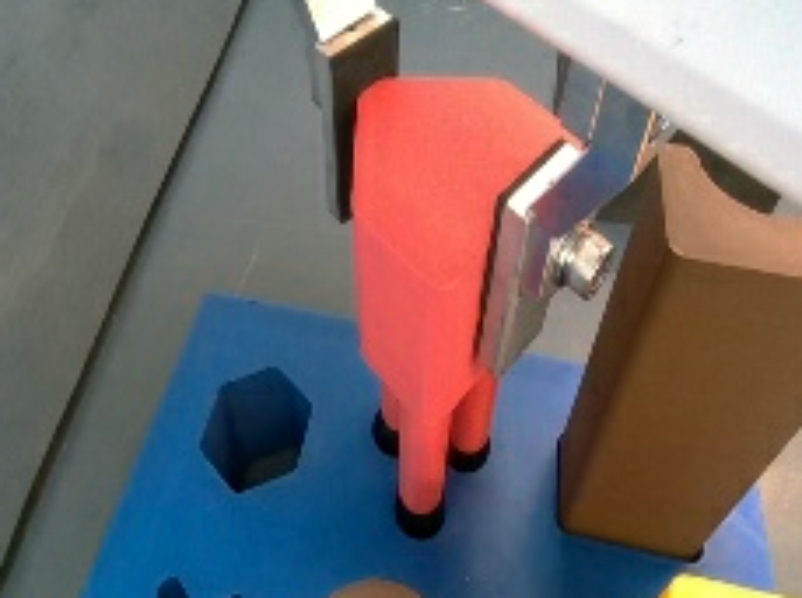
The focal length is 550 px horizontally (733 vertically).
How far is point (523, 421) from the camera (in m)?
0.215
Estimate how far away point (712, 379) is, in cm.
13.2
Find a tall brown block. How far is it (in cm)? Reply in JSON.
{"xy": [726, 326], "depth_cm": 12.1}
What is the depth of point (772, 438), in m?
0.141
